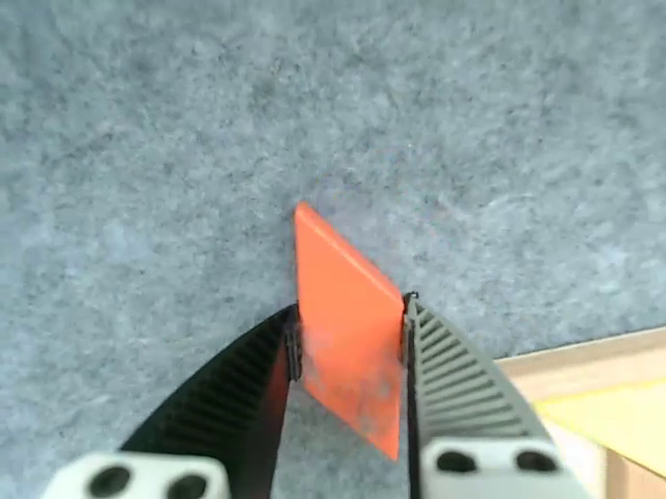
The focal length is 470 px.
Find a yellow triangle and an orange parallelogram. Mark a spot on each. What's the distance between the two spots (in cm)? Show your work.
Yellow triangle: at (622, 418), depth ≈ 12.6 cm
Orange parallelogram: at (350, 307), depth ≈ 11.7 cm
Gap across the image ≈ 8.0 cm
Depth gap = 12.6 - 11.7 = 0.9 cm
Straight-line distance = √(gap across the image² + depth gap²) = √(8.0² + 0.9²) = 8.1 cm
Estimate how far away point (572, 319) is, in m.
0.125
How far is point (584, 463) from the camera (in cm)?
14.2
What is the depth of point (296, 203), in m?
0.112
